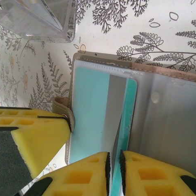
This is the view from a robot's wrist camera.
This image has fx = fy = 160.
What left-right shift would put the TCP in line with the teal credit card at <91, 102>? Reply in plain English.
1.5 centimetres to the left to line up with the teal credit card at <91, 102>.
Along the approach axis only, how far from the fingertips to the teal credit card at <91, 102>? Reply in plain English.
Around 2.6 centimetres to go.
